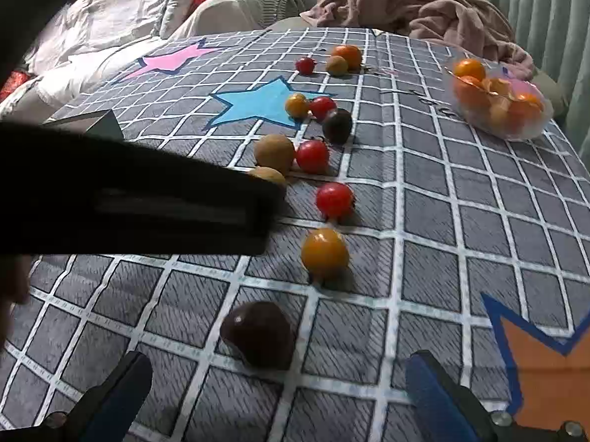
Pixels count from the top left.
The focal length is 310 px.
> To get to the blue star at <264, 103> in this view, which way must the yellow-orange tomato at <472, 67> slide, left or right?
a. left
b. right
a
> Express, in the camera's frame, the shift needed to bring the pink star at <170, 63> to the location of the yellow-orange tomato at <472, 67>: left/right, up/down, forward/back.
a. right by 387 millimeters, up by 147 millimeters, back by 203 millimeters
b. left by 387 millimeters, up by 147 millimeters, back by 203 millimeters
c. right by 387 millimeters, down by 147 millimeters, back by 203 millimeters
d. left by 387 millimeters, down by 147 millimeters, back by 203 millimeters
c
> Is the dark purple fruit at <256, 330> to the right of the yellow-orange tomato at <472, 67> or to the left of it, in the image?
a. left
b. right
a
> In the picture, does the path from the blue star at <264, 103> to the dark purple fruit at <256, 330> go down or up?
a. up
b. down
b
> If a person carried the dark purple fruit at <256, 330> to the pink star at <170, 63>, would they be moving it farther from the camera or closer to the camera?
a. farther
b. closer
a
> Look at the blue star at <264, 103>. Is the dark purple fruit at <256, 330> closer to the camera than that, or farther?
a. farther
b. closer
b
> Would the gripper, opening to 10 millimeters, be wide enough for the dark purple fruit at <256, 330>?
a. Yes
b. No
b
